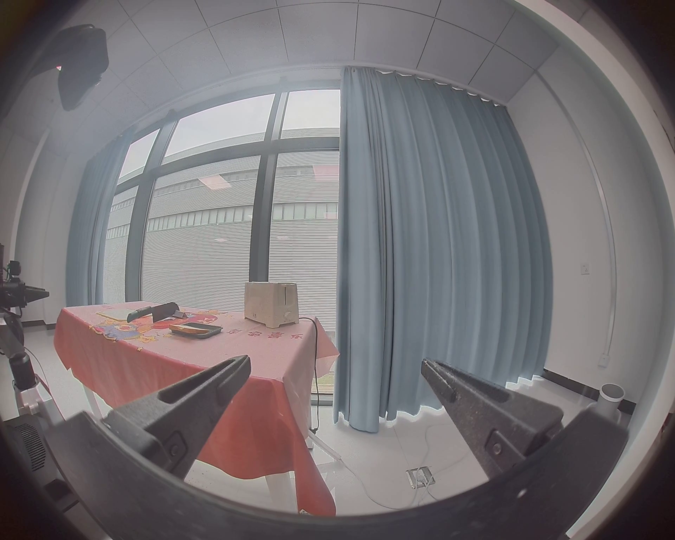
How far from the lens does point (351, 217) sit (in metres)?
1.055

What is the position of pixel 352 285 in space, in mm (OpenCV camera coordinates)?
(82, 91, 1003)

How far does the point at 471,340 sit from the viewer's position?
3.332 ft

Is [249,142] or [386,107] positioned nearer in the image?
[386,107]

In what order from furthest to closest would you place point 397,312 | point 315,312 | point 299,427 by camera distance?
point 315,312 → point 397,312 → point 299,427

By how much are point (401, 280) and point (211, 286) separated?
136.3cm

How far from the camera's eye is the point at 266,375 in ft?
0.918

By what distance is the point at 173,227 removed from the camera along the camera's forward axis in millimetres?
1286

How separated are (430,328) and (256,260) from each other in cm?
121.8

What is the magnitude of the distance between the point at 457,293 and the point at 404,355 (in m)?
0.516

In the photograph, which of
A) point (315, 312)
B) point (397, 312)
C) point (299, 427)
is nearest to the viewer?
point (299, 427)

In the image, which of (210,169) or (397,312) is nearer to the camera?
(397,312)

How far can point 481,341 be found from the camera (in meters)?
1.017

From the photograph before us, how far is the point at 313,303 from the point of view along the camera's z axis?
1.233m

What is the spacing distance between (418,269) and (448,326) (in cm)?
42.9

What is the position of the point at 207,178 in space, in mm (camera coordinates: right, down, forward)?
(-1139, -799, 1295)

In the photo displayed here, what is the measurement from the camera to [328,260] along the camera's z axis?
124.5cm

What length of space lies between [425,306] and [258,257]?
1122 millimetres

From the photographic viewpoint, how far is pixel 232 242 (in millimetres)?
1261

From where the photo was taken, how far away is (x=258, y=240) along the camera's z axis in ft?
3.927

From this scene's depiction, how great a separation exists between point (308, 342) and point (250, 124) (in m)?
1.896

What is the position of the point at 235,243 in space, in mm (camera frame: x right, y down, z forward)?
(-763, -197, 1260)
